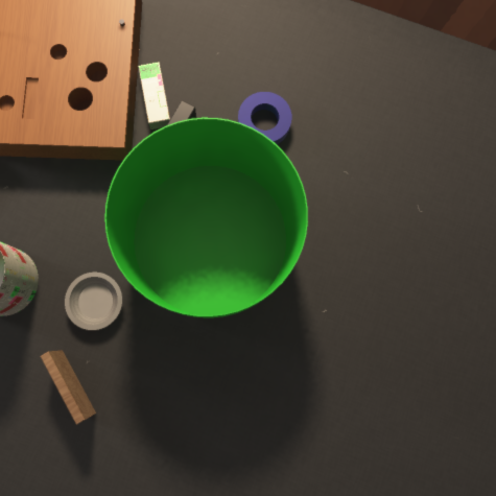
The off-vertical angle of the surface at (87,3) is 90 deg.
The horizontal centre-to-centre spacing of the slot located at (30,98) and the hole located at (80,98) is 54 mm.
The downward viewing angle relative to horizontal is 81 deg.
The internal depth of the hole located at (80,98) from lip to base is 36 mm.
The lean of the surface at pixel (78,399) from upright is 1 deg.
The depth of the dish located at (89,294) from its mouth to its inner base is 11 mm.
